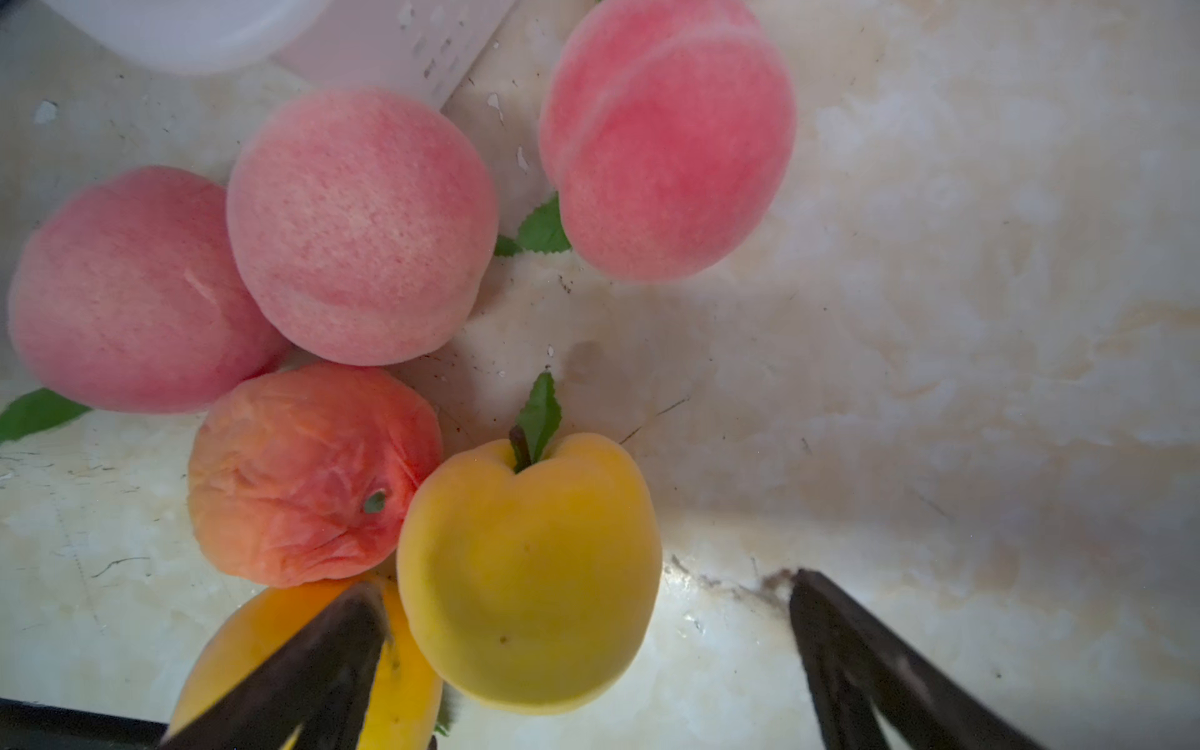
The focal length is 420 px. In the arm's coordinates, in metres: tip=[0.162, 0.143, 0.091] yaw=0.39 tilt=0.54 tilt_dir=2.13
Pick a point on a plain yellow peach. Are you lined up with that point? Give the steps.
Plain yellow peach: pixel (528, 570)
Where the gripper would land: (595, 572)
Gap right in the image ≈ -0.017 m
Gap up in the image ≈ 0.001 m
Image right, in the arm's axes = (cos(yaw), sin(yaw)) = (cos(0.39), sin(0.39)) = (0.925, 0.380)
Image up, in the arm's axes = (-sin(yaw), cos(yaw)) = (-0.380, 0.925)
Move = gap right × image right + gap up × image up = -0.017 × (0.925, 0.380) + 0.001 × (-0.380, 0.925) = (-0.016, -0.006) m
New position = tip + move = (0.162, 0.143) + (-0.016, -0.006) = (0.146, 0.137) m
Length of the move = √((-0.016)² + (-0.006)²) = 0.017 m
Lined up (within 0.02 m)? 0.017 < 0.02, so yes
